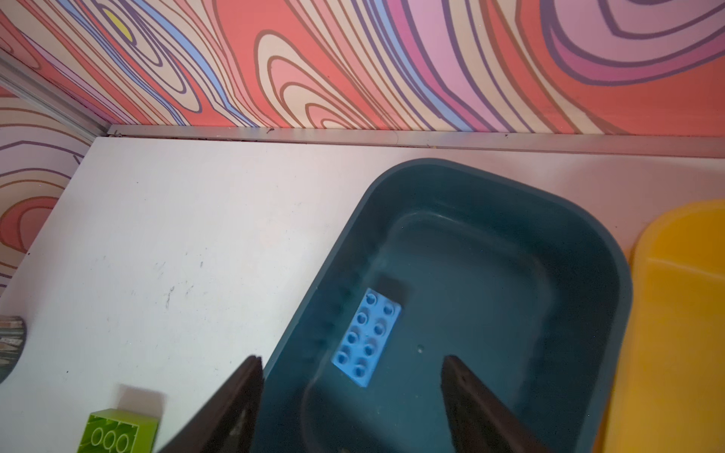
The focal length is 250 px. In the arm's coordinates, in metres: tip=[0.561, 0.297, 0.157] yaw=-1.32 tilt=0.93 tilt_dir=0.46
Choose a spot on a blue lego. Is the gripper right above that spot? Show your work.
Blue lego: pixel (356, 357)
Spot straight below the gripper: (387, 358)
Gap right in the image ≈ -0.021 m
Gap up in the image ≈ 0.001 m
Image right, in the arm's axes = (cos(yaw), sin(yaw)) = (cos(-1.32), sin(-1.32)) = (0.248, -0.969)
Image up, in the arm's axes = (-sin(yaw), cos(yaw)) = (0.969, 0.248)
Move = gap right · image right + gap up · image up = -0.021 · (0.248, -0.969) + 0.001 · (0.969, 0.248) = (-0.004, 0.021) m
New position = tip + move = (0.561, 0.297) + (-0.004, 0.021) = (0.557, 0.318) m
Length of the move = √((-0.004)² + 0.021²) = 0.021 m
Lined up (within 0.02 m)? 0.021 ≥ 0.02, so no
